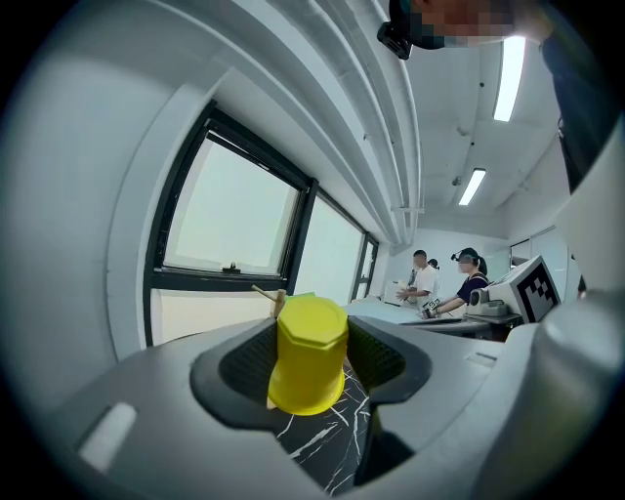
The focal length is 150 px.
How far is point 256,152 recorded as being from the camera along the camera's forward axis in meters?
0.765

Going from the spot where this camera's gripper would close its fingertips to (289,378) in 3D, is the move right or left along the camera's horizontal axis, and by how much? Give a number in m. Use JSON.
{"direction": "left", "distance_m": 0.026}

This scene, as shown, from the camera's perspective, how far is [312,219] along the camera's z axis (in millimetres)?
1373

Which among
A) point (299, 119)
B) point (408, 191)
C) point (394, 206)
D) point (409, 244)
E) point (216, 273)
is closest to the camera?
point (299, 119)

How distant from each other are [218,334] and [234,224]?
2.908 ft

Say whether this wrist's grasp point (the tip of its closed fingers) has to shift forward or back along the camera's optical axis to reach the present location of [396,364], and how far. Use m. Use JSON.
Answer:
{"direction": "back", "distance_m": 0.053}

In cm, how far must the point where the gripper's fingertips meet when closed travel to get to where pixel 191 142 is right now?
85.3

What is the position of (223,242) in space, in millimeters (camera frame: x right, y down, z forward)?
(-519, -21, 794)

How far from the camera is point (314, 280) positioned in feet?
5.071

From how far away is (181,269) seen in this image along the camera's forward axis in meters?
0.591

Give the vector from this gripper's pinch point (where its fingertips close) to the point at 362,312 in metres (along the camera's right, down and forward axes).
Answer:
(0.464, 0.561, 1.141)

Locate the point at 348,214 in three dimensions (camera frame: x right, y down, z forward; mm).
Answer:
(473, -414, 1853)

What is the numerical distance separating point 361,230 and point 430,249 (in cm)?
242.6

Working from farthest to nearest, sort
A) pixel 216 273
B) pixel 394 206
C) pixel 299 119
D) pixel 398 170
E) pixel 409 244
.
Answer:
pixel 409 244, pixel 394 206, pixel 398 170, pixel 216 273, pixel 299 119

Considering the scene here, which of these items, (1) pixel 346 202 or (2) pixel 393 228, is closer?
(1) pixel 346 202

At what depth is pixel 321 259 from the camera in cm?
159.8

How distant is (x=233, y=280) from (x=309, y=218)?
73.0cm

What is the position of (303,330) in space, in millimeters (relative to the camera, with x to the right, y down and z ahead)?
(-6, 60, 96)

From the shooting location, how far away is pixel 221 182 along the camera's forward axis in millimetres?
721

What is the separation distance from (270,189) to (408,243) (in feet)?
12.831

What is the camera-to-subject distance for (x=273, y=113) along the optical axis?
57.6cm

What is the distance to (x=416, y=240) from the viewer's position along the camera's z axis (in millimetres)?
3490

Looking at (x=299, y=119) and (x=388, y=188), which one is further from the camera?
(x=388, y=188)

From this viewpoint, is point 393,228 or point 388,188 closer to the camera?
point 388,188

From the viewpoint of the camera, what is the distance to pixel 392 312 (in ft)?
4.467

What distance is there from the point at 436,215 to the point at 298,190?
4.126 m

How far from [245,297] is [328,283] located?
1.099 m
